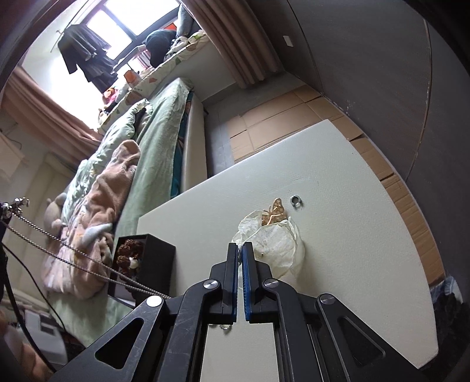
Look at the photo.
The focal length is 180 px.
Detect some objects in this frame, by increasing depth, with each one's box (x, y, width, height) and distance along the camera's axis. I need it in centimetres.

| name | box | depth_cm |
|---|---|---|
| silver metal nut | [290, 195, 12, 13] | 21.2 |
| black box | [108, 234, 68, 74] | 22.9 |
| brown cardboard sheet | [350, 138, 43, 42] | 55.2 |
| brown cardboard sheet | [332, 116, 31, 25] | 70.9 |
| bed | [49, 78, 158, 268] | 70.9 |
| brown cardboard sheet | [247, 103, 73, 47] | 98.0 |
| brown cardboard sheet | [293, 84, 28, 19] | 99.9 |
| brown cardboard sheet | [230, 131, 24, 30] | 103.4 |
| brown cardboard sheet | [242, 91, 61, 36] | 108.9 |

